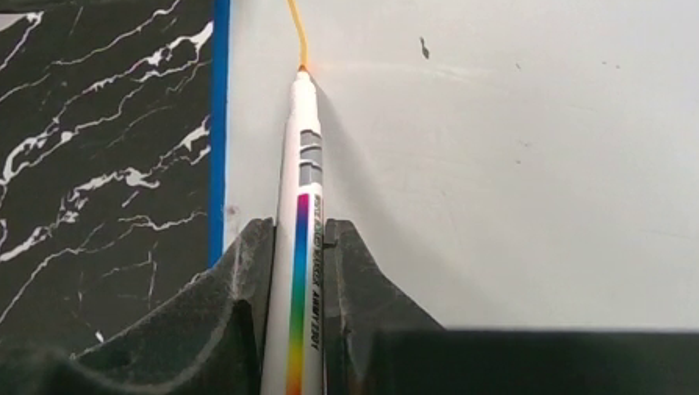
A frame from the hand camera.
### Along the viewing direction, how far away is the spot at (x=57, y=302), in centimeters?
34.2

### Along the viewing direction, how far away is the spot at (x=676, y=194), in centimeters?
17.1

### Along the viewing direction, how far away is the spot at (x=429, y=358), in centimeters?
3.5

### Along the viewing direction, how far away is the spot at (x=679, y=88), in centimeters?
16.3

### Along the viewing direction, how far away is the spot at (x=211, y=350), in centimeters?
7.6

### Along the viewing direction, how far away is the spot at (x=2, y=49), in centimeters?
42.5

